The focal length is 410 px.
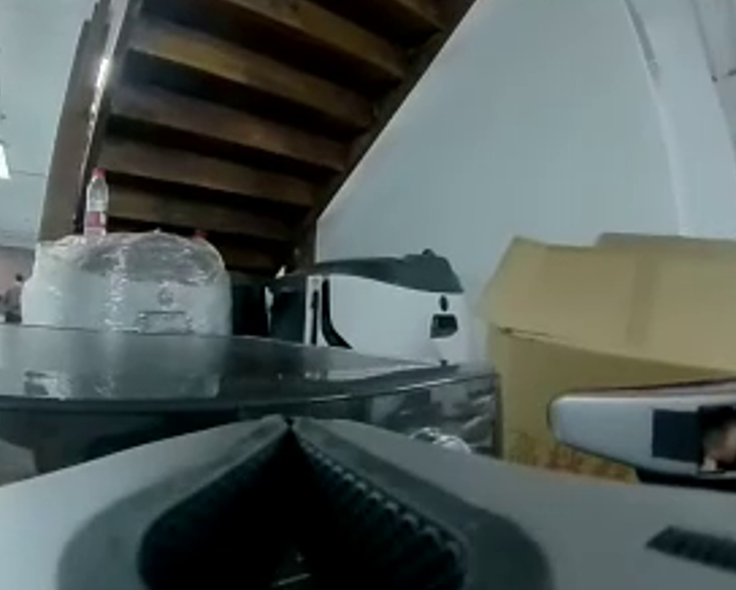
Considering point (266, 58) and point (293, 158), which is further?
point (293, 158)

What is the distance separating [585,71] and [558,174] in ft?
1.27

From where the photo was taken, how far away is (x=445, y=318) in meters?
1.37

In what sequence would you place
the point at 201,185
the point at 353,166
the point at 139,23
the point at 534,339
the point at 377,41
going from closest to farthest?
the point at 534,339 → the point at 139,23 → the point at 377,41 → the point at 201,185 → the point at 353,166

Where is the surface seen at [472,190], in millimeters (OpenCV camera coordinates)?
(426, -407, 1617)

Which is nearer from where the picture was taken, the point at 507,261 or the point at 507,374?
the point at 507,374

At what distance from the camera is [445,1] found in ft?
4.93

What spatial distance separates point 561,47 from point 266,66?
1.15 m

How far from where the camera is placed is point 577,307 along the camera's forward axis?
758mm

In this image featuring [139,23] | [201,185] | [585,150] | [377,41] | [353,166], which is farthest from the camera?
[353,166]

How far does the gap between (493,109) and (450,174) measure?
0.32m

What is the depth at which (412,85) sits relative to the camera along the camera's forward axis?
1689 millimetres

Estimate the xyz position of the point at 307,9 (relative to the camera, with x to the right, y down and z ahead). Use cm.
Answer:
(-19.3, -106.4, 128.5)

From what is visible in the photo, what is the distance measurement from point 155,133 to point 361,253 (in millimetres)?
1139

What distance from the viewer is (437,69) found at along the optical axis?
5.526 ft

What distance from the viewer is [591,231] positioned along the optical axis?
132.9 centimetres

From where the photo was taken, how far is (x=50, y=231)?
4.499 ft

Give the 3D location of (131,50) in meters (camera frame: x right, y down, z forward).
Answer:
(-0.781, -0.819, 1.063)

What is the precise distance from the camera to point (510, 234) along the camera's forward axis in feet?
5.00

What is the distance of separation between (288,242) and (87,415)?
7.344ft

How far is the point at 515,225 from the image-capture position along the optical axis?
4.949 feet

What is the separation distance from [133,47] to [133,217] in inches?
33.26

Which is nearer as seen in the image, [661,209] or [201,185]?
[661,209]
